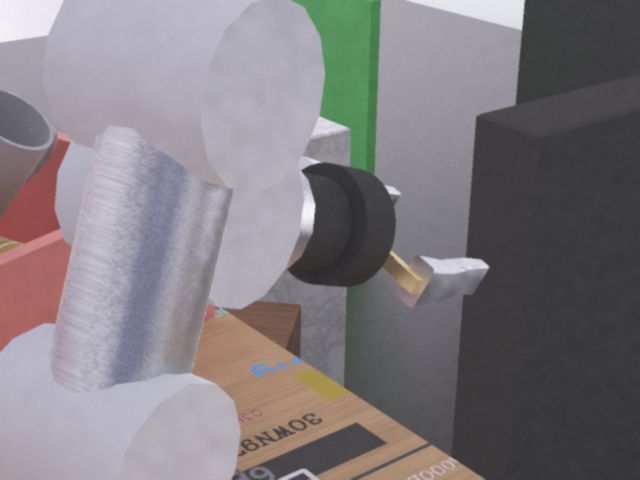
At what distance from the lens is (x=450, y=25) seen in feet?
19.538

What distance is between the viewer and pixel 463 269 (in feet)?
2.379

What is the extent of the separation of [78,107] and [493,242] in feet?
3.065

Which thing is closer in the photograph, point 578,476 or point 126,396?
point 126,396

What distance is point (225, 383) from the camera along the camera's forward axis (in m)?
0.811

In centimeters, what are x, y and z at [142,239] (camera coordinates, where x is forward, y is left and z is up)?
(51.6, 8.0, 0.0)

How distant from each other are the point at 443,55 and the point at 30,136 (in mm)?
4655

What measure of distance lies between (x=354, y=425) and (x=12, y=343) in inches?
10.94

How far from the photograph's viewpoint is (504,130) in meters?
1.344

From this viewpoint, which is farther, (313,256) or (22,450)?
(313,256)

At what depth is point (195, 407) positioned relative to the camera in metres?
0.532

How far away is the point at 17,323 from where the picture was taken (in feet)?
2.387

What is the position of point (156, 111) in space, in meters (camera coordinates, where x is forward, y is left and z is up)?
(0.498, 0.071, 0.056)

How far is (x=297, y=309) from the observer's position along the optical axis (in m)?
1.948

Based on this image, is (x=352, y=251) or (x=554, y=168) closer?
(x=352, y=251)

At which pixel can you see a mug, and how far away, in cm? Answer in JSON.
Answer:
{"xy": [25, 132], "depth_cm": 87.0}

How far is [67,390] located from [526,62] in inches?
118.85

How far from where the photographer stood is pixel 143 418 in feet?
1.659
